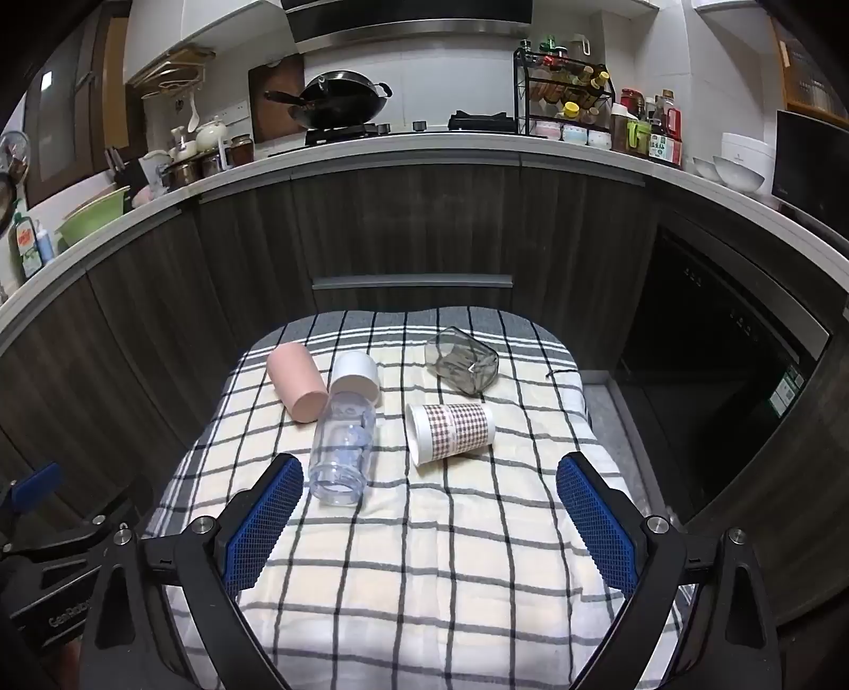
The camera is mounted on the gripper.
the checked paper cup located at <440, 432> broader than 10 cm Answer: no
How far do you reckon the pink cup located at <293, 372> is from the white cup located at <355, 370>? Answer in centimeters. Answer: about 9.0 cm
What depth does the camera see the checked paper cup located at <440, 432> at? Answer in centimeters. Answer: about 34.3 cm
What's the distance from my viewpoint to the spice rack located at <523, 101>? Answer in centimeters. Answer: about 89.6 cm
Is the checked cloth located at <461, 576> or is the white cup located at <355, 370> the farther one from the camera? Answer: the white cup
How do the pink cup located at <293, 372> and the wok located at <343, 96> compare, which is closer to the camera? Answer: the pink cup
